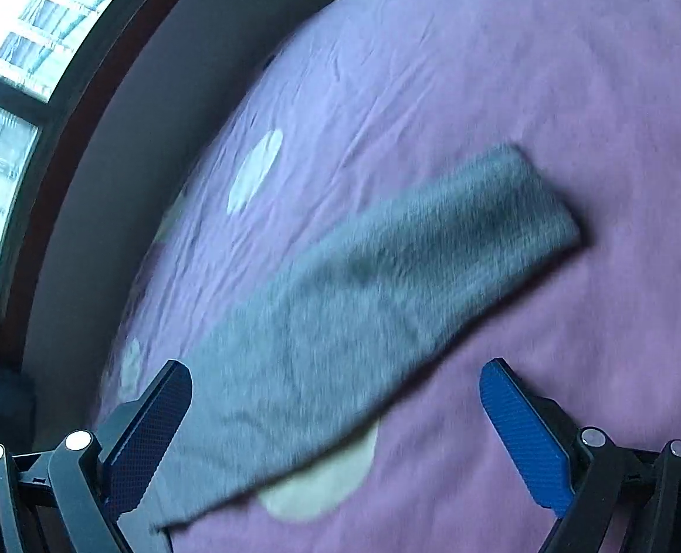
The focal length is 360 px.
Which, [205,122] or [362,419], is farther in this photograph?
[205,122]

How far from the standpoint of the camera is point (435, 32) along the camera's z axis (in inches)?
8.98

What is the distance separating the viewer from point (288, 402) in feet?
0.624

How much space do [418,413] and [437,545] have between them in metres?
0.057

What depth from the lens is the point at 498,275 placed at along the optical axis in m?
0.129

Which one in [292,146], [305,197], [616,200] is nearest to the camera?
[616,200]

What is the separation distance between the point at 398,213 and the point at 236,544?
0.760 feet

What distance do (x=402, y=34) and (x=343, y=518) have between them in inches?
14.01

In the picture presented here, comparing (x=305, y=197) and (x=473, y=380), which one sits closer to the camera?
(x=473, y=380)

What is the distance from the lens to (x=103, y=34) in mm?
531

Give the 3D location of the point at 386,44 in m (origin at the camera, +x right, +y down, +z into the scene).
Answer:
(0.043, -0.214, 0.281)

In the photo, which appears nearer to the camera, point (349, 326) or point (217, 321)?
point (349, 326)

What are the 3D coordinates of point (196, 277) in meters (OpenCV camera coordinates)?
(-0.171, 0.002, 0.402)

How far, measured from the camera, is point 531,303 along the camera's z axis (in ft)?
0.390

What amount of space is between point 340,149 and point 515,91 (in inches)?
5.68

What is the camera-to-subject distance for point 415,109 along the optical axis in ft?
0.693

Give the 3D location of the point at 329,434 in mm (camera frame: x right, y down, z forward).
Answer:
(-5, 77, 164)

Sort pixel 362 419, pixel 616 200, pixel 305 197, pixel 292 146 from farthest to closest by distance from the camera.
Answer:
pixel 292 146 > pixel 305 197 > pixel 362 419 > pixel 616 200

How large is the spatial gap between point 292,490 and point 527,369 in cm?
13.8

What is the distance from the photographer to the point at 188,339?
1.164ft

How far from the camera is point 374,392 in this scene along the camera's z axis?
155mm

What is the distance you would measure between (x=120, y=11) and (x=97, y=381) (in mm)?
867

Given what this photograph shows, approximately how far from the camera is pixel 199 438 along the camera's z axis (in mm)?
254
